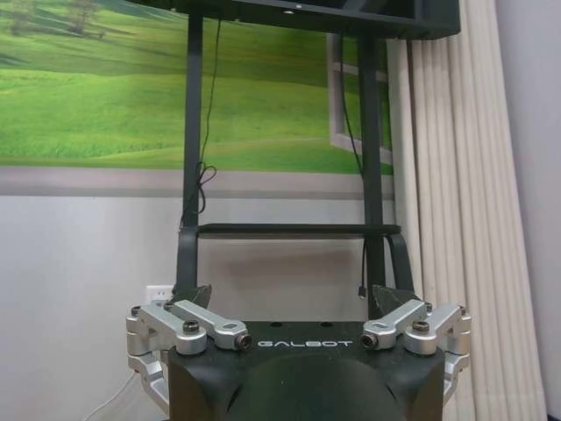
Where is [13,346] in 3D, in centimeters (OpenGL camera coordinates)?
(-69.5, -35.5, -90.0)

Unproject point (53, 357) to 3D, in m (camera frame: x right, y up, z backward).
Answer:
(-0.597, -0.389, -0.912)

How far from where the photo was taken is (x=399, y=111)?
3.409 ft

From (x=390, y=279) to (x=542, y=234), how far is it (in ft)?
1.492

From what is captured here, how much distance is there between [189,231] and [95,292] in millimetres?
384

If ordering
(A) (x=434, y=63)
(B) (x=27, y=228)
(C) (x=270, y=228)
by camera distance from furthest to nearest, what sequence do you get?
(A) (x=434, y=63)
(B) (x=27, y=228)
(C) (x=270, y=228)

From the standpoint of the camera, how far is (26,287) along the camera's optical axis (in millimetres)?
920

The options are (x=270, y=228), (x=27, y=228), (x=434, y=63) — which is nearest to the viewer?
(x=270, y=228)

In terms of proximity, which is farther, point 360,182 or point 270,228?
point 360,182

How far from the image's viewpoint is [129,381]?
93.1 centimetres

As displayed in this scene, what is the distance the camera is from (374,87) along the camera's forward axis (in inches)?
40.19

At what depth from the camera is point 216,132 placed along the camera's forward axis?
3.441 feet

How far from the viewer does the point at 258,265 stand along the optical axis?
1.022 m

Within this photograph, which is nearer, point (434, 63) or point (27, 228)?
point (27, 228)

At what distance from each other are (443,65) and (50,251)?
1271mm

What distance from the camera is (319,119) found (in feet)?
3.629

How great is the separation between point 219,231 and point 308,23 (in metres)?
0.621

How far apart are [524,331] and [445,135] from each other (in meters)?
0.607

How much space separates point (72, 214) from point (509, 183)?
50.49 inches

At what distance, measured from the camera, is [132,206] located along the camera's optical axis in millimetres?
986

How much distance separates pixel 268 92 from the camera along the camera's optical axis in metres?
1.089

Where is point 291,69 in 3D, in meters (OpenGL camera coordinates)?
(0.049, 0.465, -1.110)
